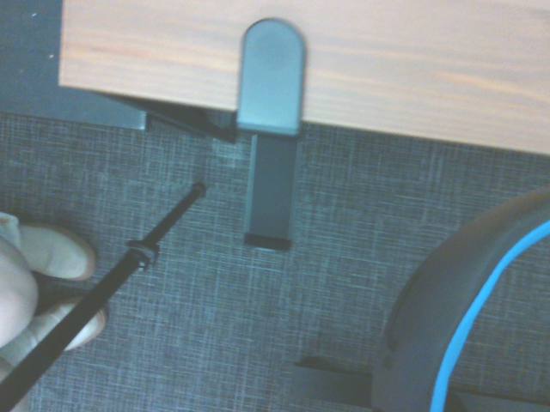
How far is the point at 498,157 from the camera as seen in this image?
105.8 cm

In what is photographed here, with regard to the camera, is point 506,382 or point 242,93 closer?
point 242,93

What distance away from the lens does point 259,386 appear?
1141 mm

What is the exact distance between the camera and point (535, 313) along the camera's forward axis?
1087 millimetres

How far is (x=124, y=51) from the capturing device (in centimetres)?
32.7

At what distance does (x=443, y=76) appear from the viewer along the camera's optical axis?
0.316 m

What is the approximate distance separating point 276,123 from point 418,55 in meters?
0.095

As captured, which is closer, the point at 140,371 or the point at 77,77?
the point at 77,77

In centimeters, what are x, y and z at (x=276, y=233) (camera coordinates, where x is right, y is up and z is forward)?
(0.0, -2.6, 42.9)

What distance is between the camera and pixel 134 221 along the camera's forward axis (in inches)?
44.43

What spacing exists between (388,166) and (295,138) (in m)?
0.760

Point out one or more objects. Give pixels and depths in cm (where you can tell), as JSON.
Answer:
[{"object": "hook", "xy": [271, 77], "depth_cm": 31.4}, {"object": "headphone", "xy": [469, 317]}]

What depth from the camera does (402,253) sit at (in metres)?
1.088

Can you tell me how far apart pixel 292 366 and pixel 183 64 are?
0.923 meters

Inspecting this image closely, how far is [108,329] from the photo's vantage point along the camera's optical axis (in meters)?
1.155

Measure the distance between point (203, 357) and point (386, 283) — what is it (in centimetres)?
42.8

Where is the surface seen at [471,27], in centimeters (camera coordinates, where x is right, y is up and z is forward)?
(11.6, 10.3, 31.3)

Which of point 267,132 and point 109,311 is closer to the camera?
point 267,132
